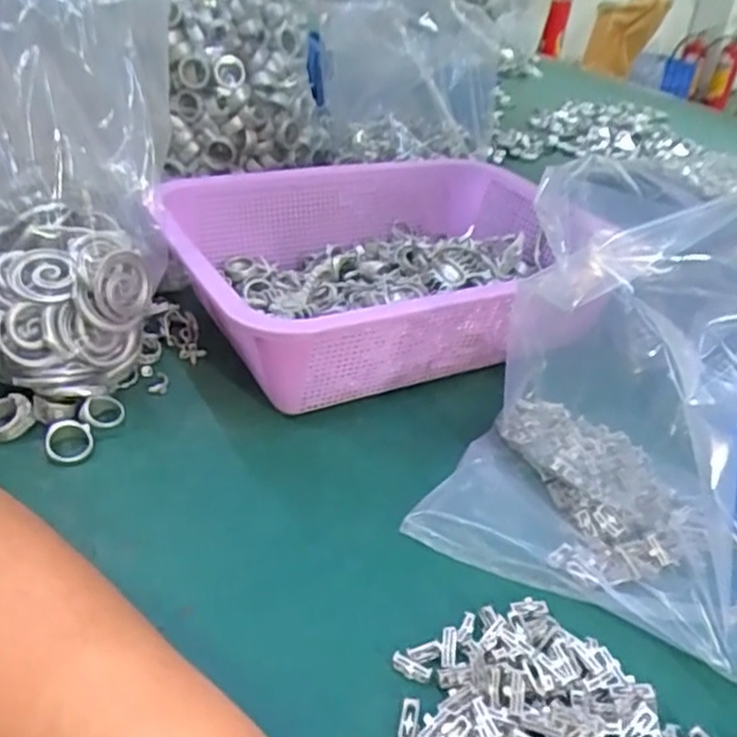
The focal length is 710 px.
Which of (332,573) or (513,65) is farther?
(513,65)

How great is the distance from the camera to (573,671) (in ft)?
0.93

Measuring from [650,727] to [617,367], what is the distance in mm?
214

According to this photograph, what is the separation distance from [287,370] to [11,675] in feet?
0.66

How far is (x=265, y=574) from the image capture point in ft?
1.03

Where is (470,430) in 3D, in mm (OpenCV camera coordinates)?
(60, 36, 413)

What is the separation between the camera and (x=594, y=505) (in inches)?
14.16

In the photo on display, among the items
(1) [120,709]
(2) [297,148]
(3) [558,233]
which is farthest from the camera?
(2) [297,148]

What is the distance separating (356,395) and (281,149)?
29.7cm

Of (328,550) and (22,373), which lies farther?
(22,373)

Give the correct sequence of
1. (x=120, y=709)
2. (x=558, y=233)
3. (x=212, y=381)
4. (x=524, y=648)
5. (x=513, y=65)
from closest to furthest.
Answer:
(x=120, y=709)
(x=524, y=648)
(x=558, y=233)
(x=212, y=381)
(x=513, y=65)

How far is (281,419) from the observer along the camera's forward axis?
41.0 cm

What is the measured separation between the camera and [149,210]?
0.40 m

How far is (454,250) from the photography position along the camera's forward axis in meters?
0.51

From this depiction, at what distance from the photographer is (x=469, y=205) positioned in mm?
611

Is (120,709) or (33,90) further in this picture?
(33,90)

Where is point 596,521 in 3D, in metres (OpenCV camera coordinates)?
(0.114, 0.077, 0.355)

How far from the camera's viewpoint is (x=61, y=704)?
0.20 meters

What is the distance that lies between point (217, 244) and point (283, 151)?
14.0 cm

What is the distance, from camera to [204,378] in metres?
0.44

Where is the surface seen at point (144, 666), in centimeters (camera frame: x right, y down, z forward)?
(-6.8, 9.0, 21.3)

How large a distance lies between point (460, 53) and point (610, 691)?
568 mm

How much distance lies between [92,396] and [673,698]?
0.31 meters
